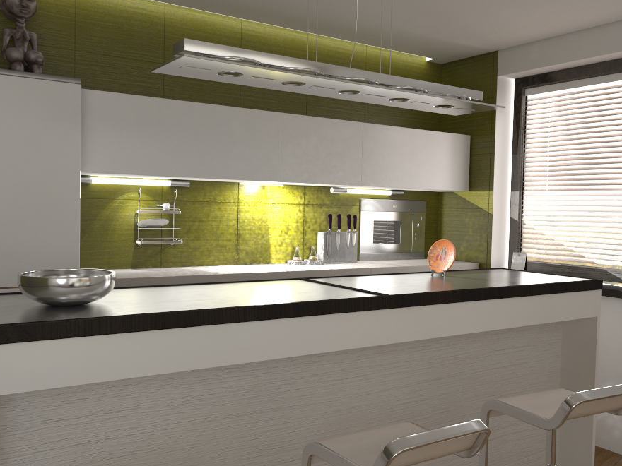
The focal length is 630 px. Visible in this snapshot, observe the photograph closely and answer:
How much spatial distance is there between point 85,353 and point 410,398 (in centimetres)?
156

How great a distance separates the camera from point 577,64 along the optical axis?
4226 mm

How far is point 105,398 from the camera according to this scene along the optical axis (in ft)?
6.84

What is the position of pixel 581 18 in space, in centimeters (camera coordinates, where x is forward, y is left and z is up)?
(382, -164, 131)

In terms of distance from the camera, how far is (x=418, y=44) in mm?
4511

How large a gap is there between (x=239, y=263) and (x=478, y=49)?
7.68 ft

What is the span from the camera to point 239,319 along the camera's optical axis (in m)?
2.11

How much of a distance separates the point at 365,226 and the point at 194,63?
2.65 meters

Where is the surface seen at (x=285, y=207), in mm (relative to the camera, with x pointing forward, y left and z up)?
(4325, 178, 173)

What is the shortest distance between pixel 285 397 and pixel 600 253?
2.69 meters

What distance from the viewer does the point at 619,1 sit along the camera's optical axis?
3.51m

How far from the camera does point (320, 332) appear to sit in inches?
91.0

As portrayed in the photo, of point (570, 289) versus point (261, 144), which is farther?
point (261, 144)

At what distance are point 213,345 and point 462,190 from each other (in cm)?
320

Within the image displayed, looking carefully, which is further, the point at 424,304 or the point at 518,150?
the point at 518,150

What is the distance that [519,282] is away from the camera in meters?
3.12

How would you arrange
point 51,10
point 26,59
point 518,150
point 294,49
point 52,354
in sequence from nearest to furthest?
point 52,354 → point 26,59 → point 51,10 → point 294,49 → point 518,150

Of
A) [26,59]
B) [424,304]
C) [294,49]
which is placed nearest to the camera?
[424,304]

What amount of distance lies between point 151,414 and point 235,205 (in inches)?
82.6

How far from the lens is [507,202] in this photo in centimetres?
478

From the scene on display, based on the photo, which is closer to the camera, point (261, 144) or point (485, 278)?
point (485, 278)

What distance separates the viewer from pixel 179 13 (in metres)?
3.84

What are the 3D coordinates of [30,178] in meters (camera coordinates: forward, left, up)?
(2.98, 1.34, 0.26)
